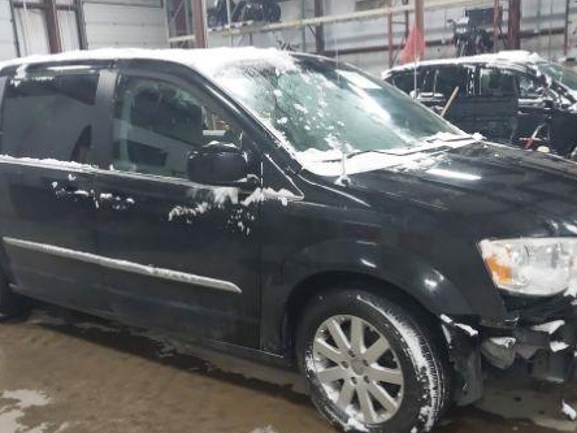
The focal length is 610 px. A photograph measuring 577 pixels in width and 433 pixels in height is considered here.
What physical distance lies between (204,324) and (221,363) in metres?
0.58

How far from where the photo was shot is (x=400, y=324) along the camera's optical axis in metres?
2.32

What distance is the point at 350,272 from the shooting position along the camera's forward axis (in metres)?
2.43

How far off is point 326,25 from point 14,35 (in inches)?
309

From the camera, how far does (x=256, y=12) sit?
49.2 ft

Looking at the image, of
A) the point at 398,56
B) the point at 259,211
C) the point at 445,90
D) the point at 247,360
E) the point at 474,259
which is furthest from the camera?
the point at 398,56

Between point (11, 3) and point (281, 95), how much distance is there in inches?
551

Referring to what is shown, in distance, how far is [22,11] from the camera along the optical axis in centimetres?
1473

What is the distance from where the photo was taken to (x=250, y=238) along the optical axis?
2.62 metres

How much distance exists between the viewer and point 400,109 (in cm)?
335

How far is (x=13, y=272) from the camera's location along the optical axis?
373 centimetres

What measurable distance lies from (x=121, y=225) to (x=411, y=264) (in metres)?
1.52

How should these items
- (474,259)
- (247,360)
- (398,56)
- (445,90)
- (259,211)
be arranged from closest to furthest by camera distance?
(474,259) → (259,211) → (247,360) → (445,90) → (398,56)

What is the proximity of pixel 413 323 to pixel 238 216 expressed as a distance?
2.84 ft

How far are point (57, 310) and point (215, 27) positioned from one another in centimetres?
1244

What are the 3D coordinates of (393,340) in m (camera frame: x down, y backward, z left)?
(0.47, -2.33, -0.40)

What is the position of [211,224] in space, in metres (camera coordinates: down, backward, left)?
(0.04, -2.72, 0.35)

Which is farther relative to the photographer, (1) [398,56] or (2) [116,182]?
(1) [398,56]

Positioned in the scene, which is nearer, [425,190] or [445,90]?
[425,190]

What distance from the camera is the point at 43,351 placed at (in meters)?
3.59

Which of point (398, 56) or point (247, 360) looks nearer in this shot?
point (247, 360)

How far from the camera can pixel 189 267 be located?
2.83 m

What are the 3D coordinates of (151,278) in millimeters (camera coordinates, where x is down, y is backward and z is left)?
(310, -2991, 682)
